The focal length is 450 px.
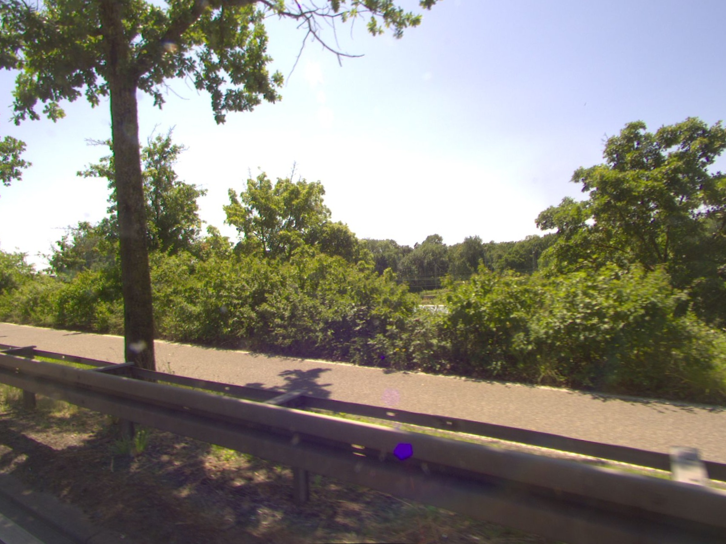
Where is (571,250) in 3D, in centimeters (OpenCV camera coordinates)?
(491, -48, 1053)

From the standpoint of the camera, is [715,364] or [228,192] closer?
[715,364]

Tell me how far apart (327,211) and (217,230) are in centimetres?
306

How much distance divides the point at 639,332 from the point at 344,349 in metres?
4.00

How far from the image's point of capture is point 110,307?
11636 millimetres

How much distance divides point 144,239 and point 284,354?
329cm

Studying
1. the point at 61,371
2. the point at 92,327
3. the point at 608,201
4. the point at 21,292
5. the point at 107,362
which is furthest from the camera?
the point at 21,292

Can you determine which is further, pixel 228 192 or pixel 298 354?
pixel 228 192

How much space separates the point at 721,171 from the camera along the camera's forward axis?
1033 cm

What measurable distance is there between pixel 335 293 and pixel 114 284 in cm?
783

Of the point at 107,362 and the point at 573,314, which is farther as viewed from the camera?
the point at 107,362

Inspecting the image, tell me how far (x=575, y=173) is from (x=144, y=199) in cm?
1015

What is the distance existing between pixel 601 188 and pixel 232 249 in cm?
930

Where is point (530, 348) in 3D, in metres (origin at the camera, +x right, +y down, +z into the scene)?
(2.06, 0.91, 5.47)

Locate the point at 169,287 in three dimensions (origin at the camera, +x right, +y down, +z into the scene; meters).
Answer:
(-4.62, 0.37, 10.59)

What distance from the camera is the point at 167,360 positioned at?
7.36 m

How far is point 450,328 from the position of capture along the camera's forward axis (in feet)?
20.4

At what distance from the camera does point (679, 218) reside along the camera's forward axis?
9.01m

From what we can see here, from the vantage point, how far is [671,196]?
959cm

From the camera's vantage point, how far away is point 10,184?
14.1 metres

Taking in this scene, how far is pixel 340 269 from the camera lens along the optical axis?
922cm

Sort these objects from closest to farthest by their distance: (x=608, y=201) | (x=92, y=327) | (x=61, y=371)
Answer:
(x=61, y=371)
(x=608, y=201)
(x=92, y=327)

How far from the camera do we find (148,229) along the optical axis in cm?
497
